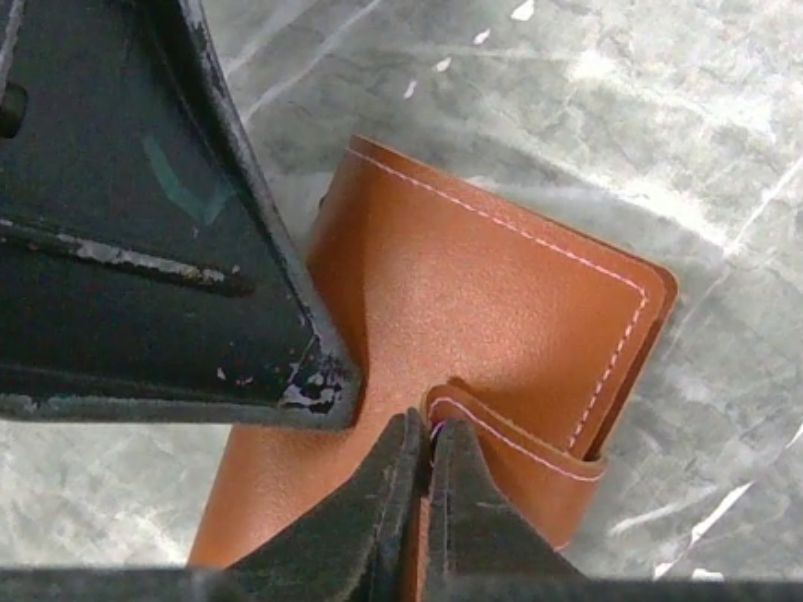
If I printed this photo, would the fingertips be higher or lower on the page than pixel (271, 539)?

higher

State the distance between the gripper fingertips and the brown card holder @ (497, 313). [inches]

1.0 in

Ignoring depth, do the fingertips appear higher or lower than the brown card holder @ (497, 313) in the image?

lower

